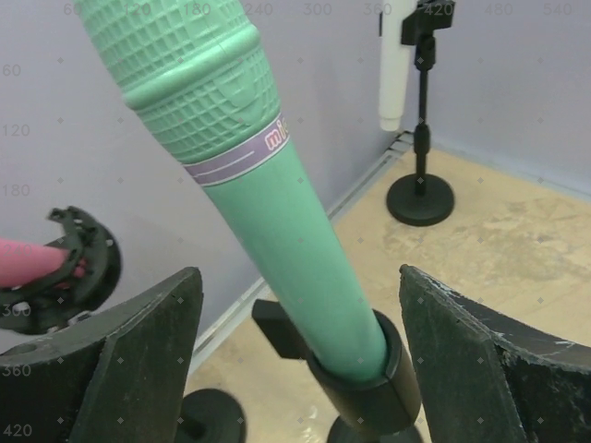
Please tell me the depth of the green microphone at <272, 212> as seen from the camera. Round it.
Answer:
About 0.14 m.
